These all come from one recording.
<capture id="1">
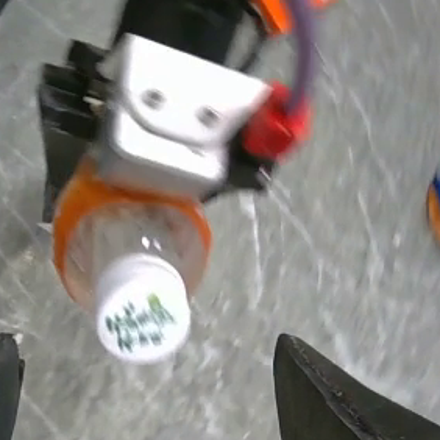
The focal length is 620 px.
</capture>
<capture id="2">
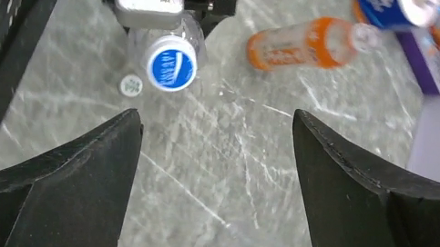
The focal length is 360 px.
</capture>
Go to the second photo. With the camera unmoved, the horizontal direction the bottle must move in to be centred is left.
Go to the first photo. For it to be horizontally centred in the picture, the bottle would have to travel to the right.
